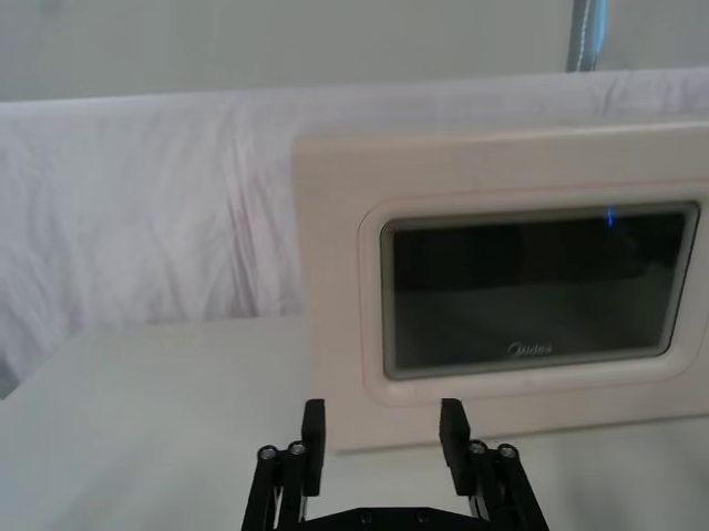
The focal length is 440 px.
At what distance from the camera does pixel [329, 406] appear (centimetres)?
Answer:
32.5 cm
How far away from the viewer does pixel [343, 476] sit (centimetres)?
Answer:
34.9 cm
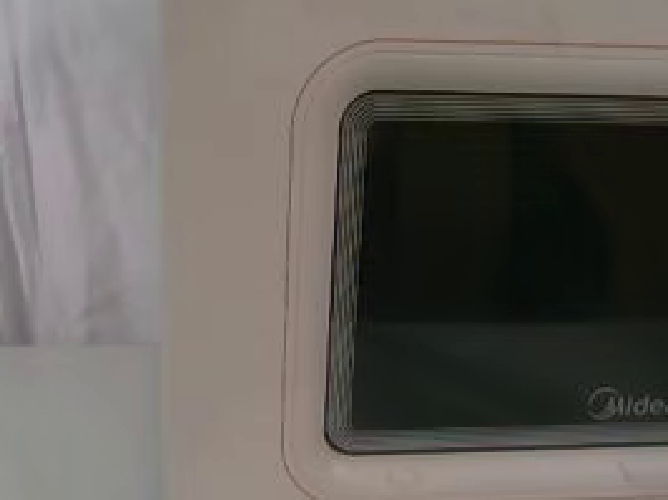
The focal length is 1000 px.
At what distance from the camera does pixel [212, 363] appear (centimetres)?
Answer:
32.1 cm
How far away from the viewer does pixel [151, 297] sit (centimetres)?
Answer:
69.1 cm
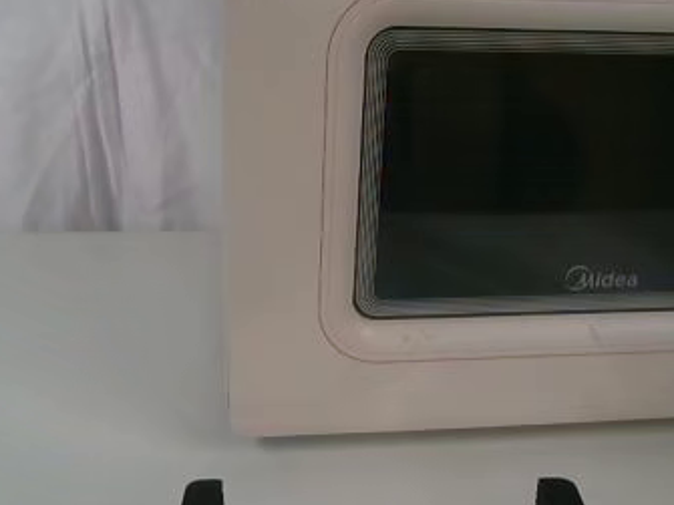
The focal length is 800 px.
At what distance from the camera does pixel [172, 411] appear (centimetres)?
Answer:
41.9 cm
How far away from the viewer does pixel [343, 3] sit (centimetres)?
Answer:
28.7 cm
